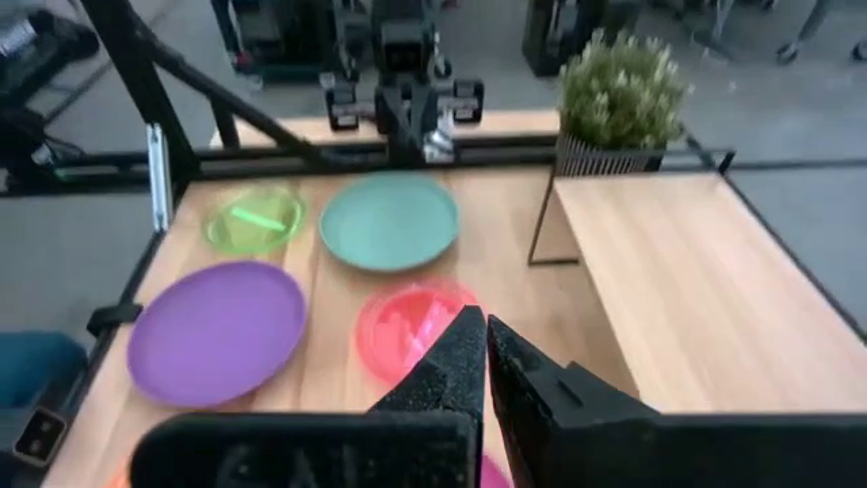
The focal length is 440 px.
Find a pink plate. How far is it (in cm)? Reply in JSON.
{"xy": [408, 326], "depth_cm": 52.9}
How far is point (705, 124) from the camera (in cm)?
237.8
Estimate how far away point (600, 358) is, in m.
0.501
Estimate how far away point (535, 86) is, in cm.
263.1
